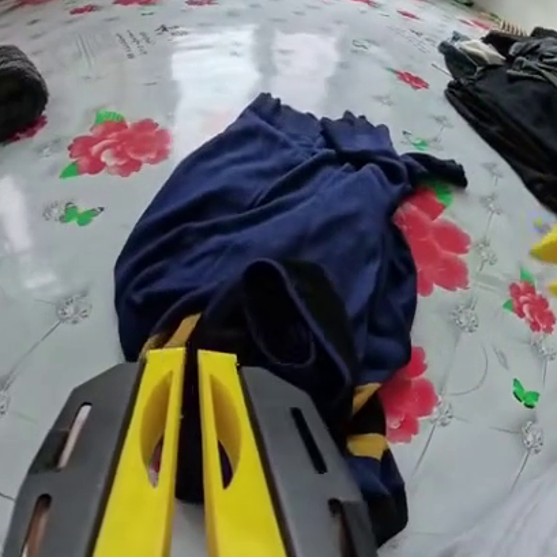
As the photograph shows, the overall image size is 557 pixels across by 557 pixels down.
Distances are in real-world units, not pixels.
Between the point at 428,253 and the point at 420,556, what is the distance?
0.332 metres

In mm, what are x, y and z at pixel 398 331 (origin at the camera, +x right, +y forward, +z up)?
(114, 354, -46)

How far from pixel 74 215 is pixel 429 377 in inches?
16.79

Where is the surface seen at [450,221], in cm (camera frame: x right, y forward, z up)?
(23.7, 51.3, 8.4)

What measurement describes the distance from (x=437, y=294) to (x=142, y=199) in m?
0.360

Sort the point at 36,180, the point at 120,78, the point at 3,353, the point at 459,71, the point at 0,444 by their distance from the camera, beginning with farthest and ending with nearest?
the point at 459,71, the point at 120,78, the point at 36,180, the point at 3,353, the point at 0,444

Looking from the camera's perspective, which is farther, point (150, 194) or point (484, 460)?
point (150, 194)

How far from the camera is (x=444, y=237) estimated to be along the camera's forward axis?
0.490 metres

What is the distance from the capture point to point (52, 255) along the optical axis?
0.368 meters

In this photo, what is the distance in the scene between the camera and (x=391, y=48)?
0.939 meters

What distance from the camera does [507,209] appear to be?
22.55 inches

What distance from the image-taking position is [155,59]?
0.690 m

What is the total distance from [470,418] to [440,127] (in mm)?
555

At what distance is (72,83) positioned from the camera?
0.605m

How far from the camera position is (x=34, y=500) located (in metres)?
0.057

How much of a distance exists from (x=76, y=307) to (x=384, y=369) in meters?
0.296

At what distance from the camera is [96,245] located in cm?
38.5

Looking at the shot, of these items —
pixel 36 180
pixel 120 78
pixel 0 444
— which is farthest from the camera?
pixel 120 78

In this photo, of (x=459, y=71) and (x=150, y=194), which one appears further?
(x=459, y=71)

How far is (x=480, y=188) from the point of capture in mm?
587

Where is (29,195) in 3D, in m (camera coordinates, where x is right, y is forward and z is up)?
(-0.308, 0.418, 0.119)

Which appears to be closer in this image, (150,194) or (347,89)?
(150,194)

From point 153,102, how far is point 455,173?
1.572ft
